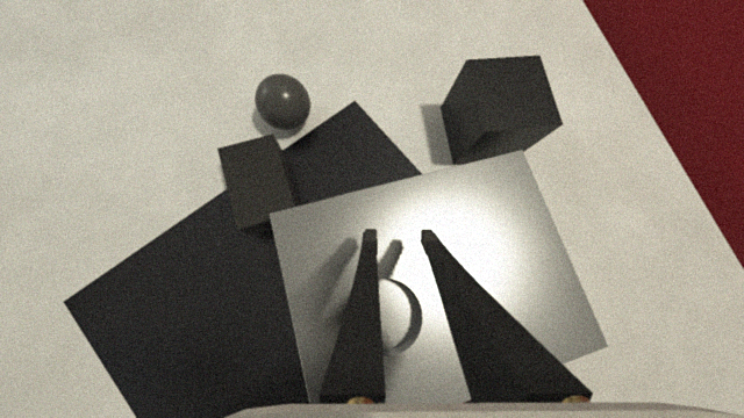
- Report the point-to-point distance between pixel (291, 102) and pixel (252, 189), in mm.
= 73
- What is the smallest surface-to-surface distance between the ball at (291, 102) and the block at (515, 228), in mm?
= 75
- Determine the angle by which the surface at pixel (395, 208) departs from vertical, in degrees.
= 90
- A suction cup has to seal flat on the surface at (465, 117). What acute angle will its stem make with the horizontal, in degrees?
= 0
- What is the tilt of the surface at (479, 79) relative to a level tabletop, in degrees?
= 0
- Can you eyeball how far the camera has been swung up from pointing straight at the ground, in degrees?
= 14
